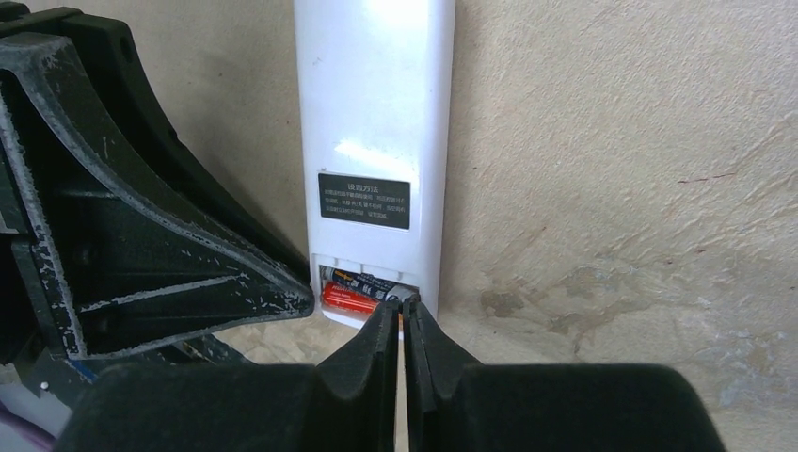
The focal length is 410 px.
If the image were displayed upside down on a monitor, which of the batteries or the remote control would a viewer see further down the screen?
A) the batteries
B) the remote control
B

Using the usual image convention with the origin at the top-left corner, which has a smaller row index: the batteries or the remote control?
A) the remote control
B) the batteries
A

